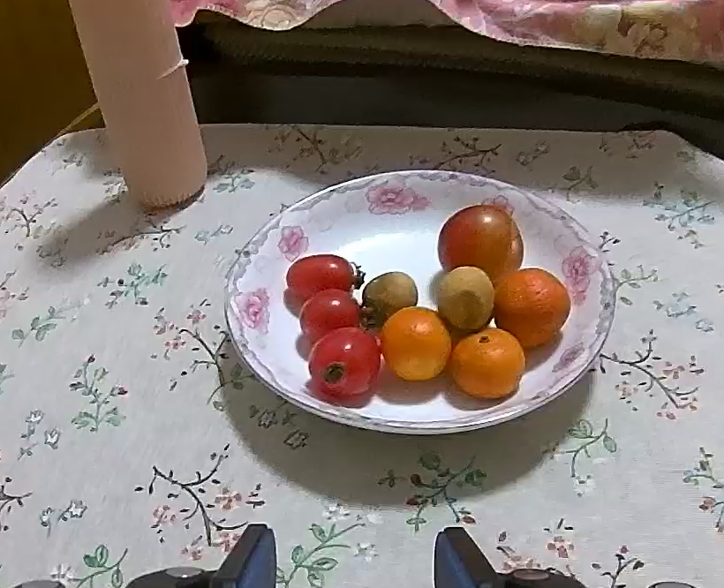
(1) How far is pixel column 95, row 270 to the tall pink ribbed cylinder at column 134, row 69?
Options: 123 millimeters | 254 millimeters | 177 millimeters
Solution: 123 millimeters
(2) How far is the white floral plate at column 401, row 201 to pixel column 315, row 464?
Options: 162 millimeters | 322 millimeters
Solution: 162 millimeters
(3) How far is pixel column 614, row 154 to pixel column 337, row 57?
Options: 107 millimeters | 197 millimeters | 58 millimeters | 363 millimeters
Solution: 197 millimeters
